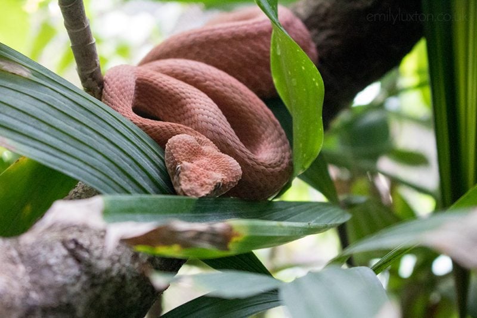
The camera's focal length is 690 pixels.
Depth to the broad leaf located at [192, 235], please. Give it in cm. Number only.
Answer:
25.5
